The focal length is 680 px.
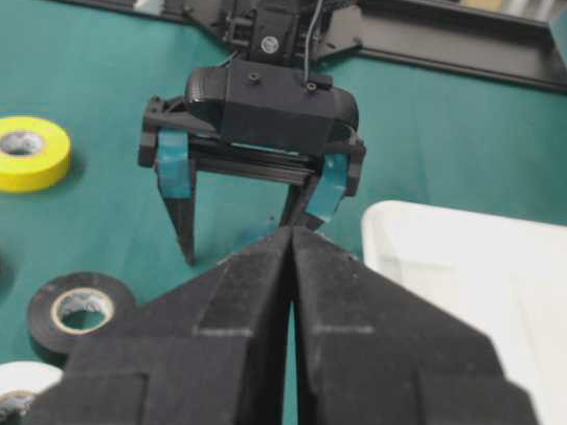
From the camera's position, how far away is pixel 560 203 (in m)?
0.623

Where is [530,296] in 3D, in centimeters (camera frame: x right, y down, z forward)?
(19.1, 6.5, 52.0)

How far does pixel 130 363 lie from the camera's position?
0.082 m

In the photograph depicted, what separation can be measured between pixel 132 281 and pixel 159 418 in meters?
0.396

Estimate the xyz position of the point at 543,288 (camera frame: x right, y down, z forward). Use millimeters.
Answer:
(205, 60, 530)

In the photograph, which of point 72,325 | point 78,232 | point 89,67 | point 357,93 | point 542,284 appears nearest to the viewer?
point 72,325

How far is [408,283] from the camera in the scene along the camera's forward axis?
0.507 meters

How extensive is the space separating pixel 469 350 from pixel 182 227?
36.8cm

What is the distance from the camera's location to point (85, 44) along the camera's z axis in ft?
2.216

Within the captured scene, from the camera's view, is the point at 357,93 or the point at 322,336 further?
the point at 357,93

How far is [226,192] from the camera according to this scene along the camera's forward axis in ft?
1.796

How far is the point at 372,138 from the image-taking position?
645mm

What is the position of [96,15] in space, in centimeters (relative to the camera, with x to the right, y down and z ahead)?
(-19.7, -20.8, 72.5)

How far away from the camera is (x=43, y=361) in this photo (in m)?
0.406

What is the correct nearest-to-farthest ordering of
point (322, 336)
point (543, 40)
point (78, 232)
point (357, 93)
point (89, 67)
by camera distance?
point (322, 336)
point (78, 232)
point (89, 67)
point (357, 93)
point (543, 40)

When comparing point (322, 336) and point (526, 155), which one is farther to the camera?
point (526, 155)

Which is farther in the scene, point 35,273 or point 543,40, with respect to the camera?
point 543,40

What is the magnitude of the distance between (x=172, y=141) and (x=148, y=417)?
32.2cm

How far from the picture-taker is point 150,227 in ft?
1.651

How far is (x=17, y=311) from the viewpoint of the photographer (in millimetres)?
429

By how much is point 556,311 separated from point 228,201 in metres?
0.267

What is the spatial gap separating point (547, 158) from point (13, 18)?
553mm

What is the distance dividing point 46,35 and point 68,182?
0.225m
